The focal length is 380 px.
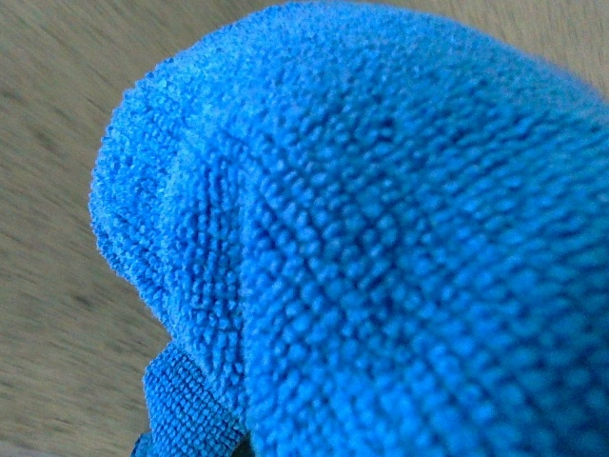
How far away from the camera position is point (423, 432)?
0.04 m

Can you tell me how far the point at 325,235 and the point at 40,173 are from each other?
13.0cm

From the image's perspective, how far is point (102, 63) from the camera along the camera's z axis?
0.492ft

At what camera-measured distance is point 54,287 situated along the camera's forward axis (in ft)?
0.44

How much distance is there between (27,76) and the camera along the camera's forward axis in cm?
14.4

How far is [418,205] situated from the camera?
0.183 feet

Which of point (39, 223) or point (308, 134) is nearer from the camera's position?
point (308, 134)

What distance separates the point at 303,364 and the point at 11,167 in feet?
0.44

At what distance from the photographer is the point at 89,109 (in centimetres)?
14.6

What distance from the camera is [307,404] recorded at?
71mm

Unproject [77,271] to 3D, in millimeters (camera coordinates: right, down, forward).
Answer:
(-82, 14, 135)

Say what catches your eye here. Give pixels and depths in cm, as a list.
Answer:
- towel [381, 238]: 5.9 cm

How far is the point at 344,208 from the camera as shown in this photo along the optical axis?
59mm

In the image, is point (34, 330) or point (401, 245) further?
point (34, 330)

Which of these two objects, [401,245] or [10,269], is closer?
[401,245]

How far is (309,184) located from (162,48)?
13.2cm

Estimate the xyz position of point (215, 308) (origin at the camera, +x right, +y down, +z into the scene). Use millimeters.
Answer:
(-16, 14, 69)

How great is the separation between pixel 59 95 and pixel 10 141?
2.4 cm
